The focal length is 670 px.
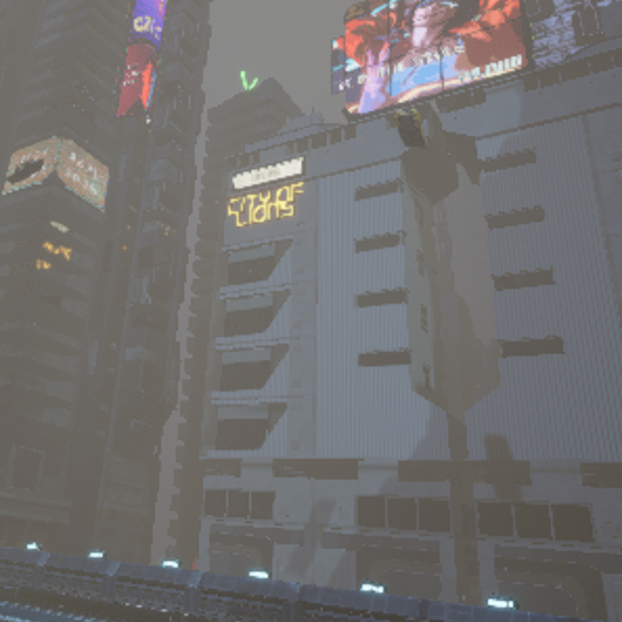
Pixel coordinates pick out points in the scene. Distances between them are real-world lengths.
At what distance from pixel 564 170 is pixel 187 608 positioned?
48671 millimetres

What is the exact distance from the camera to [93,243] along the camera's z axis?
7442 cm

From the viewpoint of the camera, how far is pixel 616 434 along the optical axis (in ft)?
185

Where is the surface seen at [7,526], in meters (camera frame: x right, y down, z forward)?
(-27.63, 19.53, 58.77)

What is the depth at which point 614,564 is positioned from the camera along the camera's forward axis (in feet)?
178

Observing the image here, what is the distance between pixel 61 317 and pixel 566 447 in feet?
156

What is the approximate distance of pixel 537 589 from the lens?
5547 cm

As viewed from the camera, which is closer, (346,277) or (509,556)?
(509,556)

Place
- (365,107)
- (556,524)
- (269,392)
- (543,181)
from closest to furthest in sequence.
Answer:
1. (556,524)
2. (543,181)
3. (269,392)
4. (365,107)

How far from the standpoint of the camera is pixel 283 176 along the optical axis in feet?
253

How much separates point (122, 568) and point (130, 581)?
1064 millimetres

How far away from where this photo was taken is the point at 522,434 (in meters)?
58.9

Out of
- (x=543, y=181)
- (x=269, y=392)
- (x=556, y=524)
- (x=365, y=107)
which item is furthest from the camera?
(x=365, y=107)

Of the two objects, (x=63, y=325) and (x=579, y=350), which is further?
(x=63, y=325)

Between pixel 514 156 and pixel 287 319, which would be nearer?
pixel 514 156

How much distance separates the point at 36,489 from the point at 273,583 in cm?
3580

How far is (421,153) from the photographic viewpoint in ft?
241

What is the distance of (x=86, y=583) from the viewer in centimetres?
4074

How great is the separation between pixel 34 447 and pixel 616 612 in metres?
48.8

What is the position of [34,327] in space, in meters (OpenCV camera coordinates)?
(-28.58, 1.73, 65.64)

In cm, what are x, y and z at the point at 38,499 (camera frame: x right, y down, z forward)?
(-2583, 1774, 6153)

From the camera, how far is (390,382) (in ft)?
212

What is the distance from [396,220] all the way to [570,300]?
683 inches
